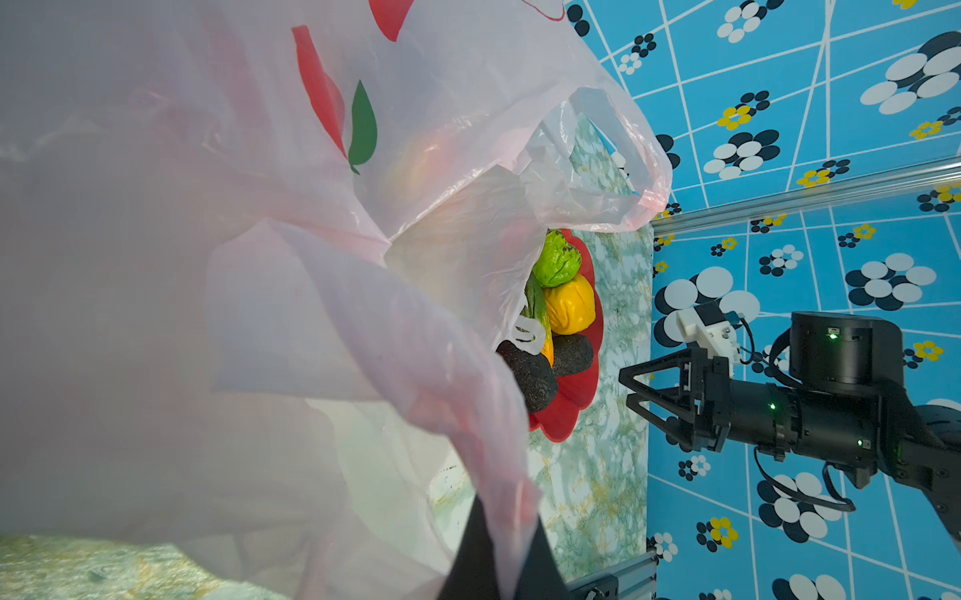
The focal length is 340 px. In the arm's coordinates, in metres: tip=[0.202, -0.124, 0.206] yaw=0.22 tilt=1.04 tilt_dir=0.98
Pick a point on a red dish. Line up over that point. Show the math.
Red dish: pixel (555, 419)
Where the gripper would land: (468, 463)
Offset right in the image: about 0.283 m
Offset up in the image: about -0.052 m (measured parallel to the ground, though from here the point appears above the landing spot)
Image right, in the arm's axes = (cos(yaw), sin(yaw)) = (cos(0.22), sin(0.22)) = (0.976, 0.218)
Image up, in the arm's axes = (-sin(yaw), cos(yaw)) = (-0.218, 0.976)
Move = offset right * image right + offset up * image up = 0.283 * (0.976, 0.218) + (-0.052) * (-0.218, 0.976) = (0.288, 0.011) m
New position = tip + move = (0.202, -0.124) + (0.288, 0.011) = (0.490, -0.113) m
Distance to move = sqrt(0.288^2 + 0.011^2) = 0.288 m
Lined up to begin with (within 0.02 m)? 0.288 >= 0.02, so no
